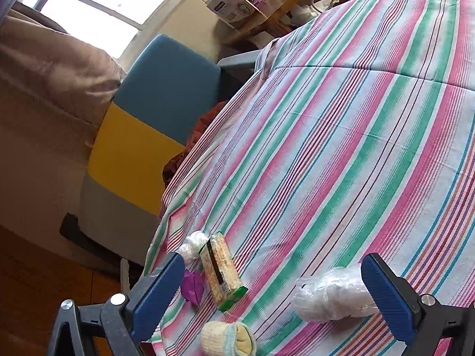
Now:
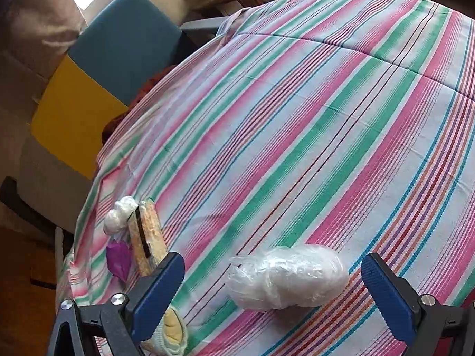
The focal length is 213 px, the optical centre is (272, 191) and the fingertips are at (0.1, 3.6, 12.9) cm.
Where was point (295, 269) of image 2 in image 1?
[347, 285]
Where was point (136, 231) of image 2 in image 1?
[209, 262]
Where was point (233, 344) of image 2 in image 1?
[297, 354]
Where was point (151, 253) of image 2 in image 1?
[224, 280]
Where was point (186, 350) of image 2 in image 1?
out of view
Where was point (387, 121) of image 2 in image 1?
[420, 140]
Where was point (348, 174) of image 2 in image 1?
[391, 197]
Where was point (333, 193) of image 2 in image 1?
[380, 215]
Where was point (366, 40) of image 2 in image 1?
[390, 57]
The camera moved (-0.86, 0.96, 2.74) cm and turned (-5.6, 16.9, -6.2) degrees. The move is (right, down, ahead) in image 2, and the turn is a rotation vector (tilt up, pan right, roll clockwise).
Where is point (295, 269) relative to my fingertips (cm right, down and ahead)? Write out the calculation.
Match in image 1: (347, 285)
Lens distortion: too large to triangulate
Depth by eye ≈ 11.1 cm
Right of the camera ≈ 1.3 cm
Down from the camera ≈ 4.3 cm
From the fingertips = (right, down, depth) − fingertips = (1.3, 4.3, 11.1) − (0.1, 3.6, 12.9) = (1.2, 0.7, -1.8) cm
Between the fingers? yes
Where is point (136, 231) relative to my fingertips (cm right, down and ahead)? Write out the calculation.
Match in image 1: (209, 262)
Lens distortion: too large to triangulate
Depth by eye ≈ 21.7 cm
Right of the camera ≈ -16.4 cm
Down from the camera ≈ 4.9 cm
From the fingertips = (right, down, depth) − fingertips = (-16.4, 4.9, 21.7) − (0.1, 3.6, 12.9) = (-16.5, 1.3, 8.8) cm
Between the fingers? no
